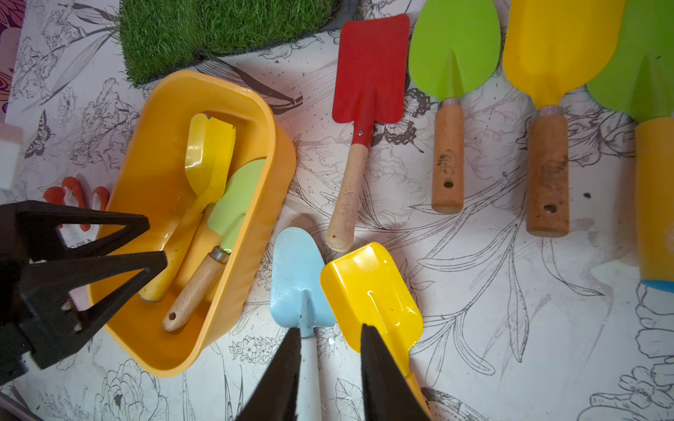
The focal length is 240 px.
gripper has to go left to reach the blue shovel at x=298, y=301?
Yes.
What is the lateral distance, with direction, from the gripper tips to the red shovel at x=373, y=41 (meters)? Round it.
Looks like 0.04 metres to the right.
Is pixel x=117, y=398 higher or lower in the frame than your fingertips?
In the frame, pixel x=117, y=398 appears lower than the fingertips.
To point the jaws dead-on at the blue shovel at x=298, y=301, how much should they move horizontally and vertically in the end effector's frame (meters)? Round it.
It's 0.03 metres to the left and 0.09 metres down.
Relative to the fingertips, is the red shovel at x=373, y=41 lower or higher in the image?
The red shovel at x=373, y=41 is higher in the image.
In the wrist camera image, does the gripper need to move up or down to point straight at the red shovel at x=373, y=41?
Up from the camera's view.
